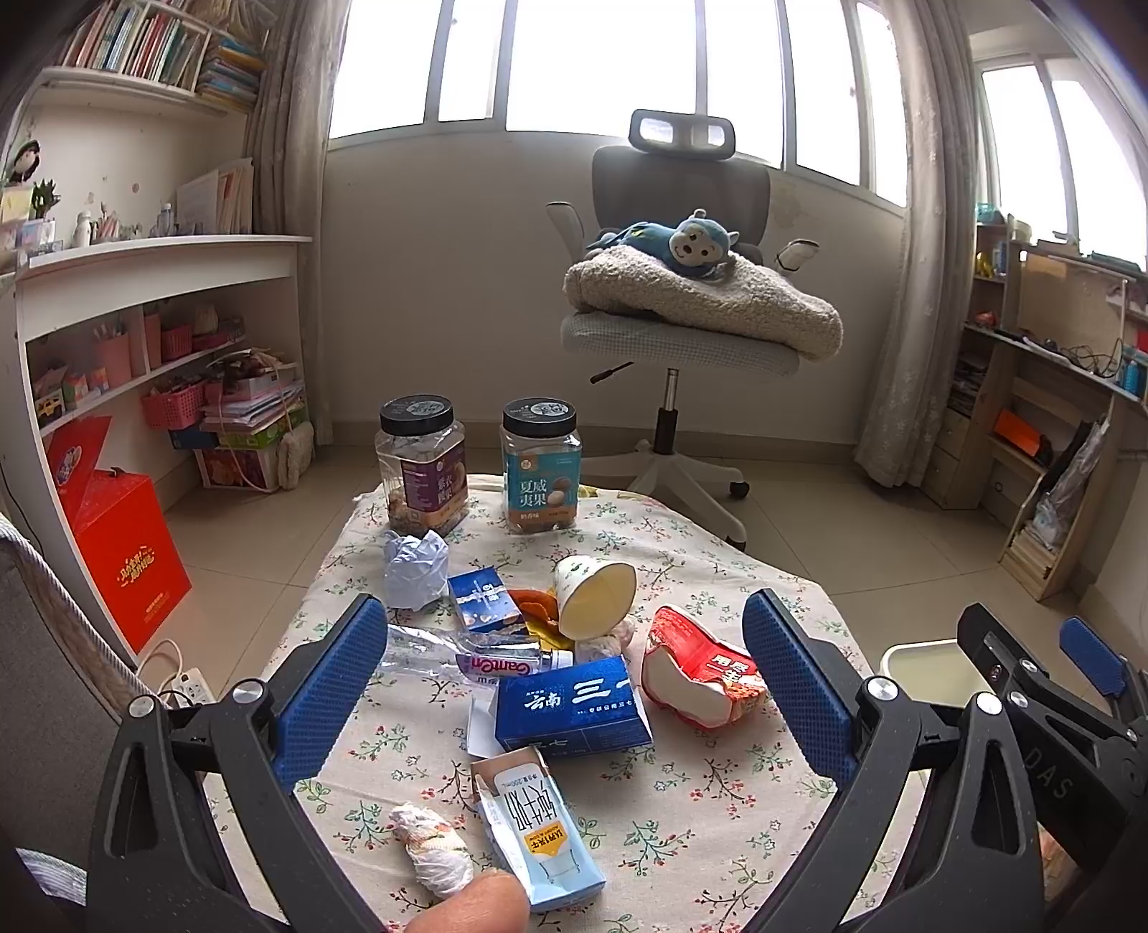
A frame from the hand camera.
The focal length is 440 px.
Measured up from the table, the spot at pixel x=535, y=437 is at 134 mm.
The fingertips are 240 mm off the table.
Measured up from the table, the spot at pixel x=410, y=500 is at 55 mm.
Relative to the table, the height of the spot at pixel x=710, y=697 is 50 mm.
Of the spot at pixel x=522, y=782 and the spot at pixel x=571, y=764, the spot at pixel x=571, y=764 is lower.
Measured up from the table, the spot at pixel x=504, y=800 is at 25 mm.
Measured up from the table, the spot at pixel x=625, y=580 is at 77 mm.
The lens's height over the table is 329 mm.
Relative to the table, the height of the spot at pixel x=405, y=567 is 54 mm.
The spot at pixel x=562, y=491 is 60 mm above the table.
